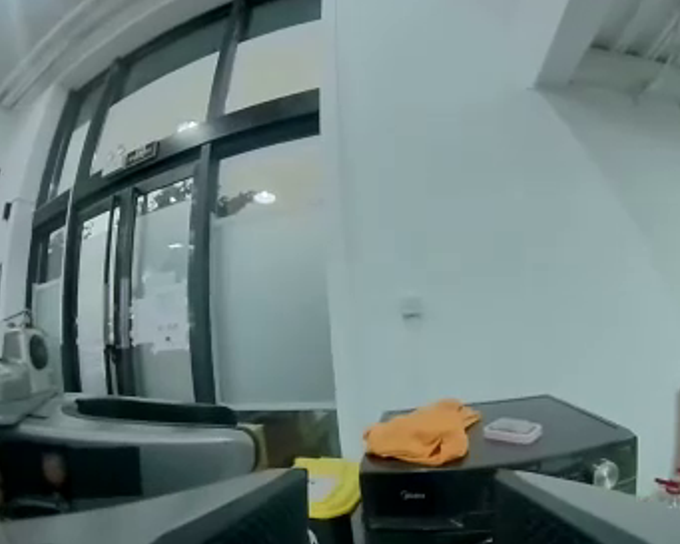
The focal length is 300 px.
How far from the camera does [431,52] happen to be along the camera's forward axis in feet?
5.04

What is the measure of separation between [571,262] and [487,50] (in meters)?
1.30

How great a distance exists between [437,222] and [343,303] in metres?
0.57

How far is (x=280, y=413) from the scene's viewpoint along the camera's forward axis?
1685 millimetres

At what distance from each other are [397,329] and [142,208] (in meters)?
2.20

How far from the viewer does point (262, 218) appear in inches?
76.51

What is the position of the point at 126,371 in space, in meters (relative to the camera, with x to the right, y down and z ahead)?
(-1.596, 0.665, 1.962)

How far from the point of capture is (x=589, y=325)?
1.06 metres

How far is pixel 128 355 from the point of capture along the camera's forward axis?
2.00m

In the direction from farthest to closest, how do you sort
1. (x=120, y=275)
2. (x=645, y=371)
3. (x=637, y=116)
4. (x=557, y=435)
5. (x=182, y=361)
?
(x=120, y=275), (x=182, y=361), (x=637, y=116), (x=645, y=371), (x=557, y=435)

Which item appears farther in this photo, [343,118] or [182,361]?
[182,361]

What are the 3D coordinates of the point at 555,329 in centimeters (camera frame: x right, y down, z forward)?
(94.7, 23.1, 110.5)

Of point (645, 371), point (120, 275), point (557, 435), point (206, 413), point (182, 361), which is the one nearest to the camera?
point (206, 413)

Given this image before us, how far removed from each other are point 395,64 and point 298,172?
0.86m

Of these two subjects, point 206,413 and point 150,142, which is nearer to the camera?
point 206,413

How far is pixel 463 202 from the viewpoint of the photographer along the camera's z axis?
4.352 ft

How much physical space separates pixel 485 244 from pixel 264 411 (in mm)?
1558

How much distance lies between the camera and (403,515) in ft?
1.50

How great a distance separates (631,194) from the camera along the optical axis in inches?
43.82

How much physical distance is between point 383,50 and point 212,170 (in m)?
1.35

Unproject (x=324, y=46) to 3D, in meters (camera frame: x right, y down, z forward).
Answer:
(-0.138, -1.399, 1.720)

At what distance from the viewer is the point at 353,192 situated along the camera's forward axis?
1.47 m

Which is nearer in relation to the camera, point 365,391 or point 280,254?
point 365,391
